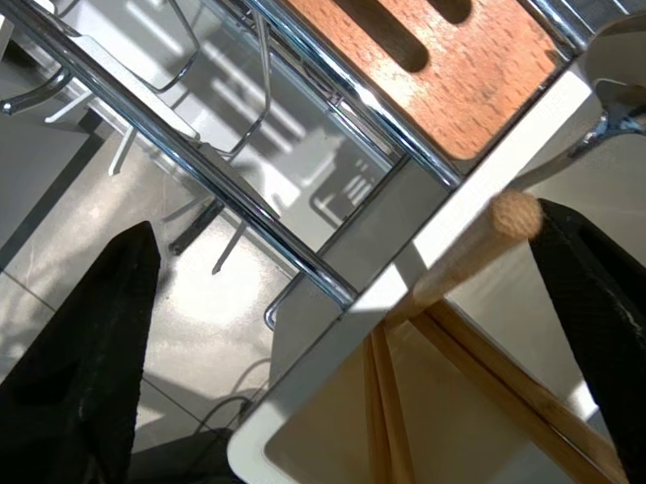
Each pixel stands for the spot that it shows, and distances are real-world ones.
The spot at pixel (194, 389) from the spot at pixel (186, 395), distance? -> 1.5 cm
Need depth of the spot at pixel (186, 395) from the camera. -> 76.9 cm
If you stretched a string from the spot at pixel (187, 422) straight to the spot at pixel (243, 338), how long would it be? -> 15.9 cm
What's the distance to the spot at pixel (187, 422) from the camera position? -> 77.5 cm
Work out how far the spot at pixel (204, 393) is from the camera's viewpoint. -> 77.1 cm
